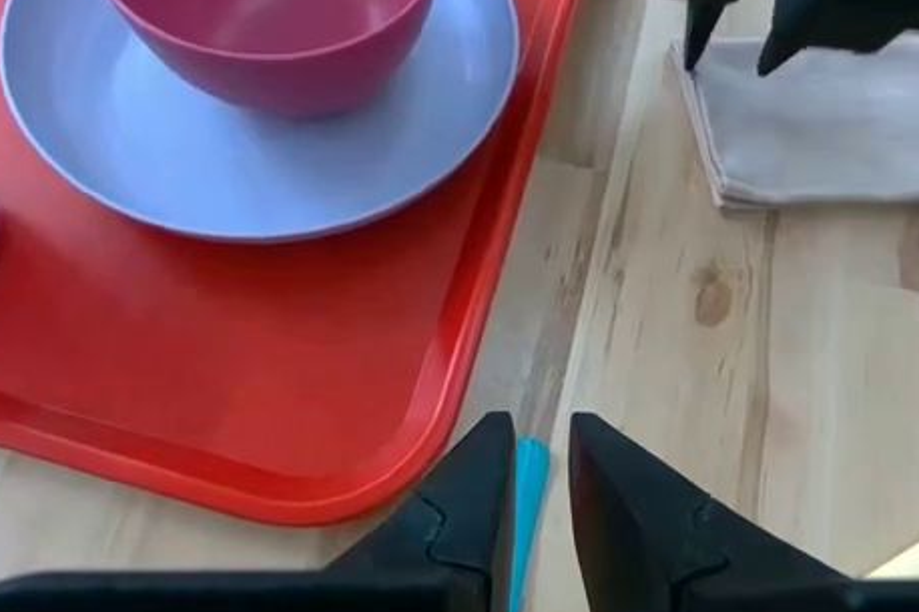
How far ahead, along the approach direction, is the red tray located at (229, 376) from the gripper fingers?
6.7 inches.
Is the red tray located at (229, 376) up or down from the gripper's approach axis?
Down.
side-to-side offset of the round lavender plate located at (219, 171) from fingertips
Left: 5.7 inches.
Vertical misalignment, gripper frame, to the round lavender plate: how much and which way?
Up: 0.9 inches.
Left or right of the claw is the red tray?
Left.
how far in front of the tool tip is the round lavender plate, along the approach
9.2 inches.
